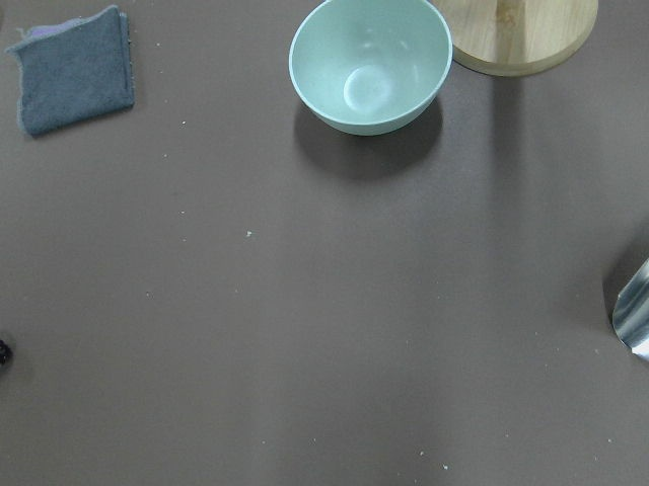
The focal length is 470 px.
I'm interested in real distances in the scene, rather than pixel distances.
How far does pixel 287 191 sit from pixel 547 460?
11.63 inches

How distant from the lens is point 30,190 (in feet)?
1.553

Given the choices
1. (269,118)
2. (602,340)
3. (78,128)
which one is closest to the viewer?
(602,340)

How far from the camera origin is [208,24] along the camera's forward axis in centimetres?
49.1

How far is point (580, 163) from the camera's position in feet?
1.279

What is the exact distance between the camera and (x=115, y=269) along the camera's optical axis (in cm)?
43.5

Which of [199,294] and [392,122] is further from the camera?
[199,294]

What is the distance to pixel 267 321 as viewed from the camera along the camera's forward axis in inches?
15.69

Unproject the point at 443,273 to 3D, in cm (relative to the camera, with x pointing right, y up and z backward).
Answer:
(9.7, -2.7, -38.5)

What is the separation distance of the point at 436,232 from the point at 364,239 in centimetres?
6.1

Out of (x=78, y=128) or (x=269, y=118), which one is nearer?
(x=269, y=118)

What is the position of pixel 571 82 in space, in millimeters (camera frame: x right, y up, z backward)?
(215, 139, -409)

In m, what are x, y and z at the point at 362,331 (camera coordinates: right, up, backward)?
(0.030, -0.074, -0.383)

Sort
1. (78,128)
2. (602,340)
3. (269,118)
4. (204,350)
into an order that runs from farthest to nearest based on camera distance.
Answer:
(78,128) > (269,118) > (204,350) > (602,340)

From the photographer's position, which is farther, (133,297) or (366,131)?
(133,297)

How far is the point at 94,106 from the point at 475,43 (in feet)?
1.229

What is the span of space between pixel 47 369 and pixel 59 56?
0.326 m

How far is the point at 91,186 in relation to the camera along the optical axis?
0.463m

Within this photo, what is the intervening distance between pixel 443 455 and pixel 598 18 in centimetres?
40.1

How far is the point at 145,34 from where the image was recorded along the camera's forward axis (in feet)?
1.643

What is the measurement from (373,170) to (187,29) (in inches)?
10.19

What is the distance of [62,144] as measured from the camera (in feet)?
1.581

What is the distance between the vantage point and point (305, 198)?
42.2cm
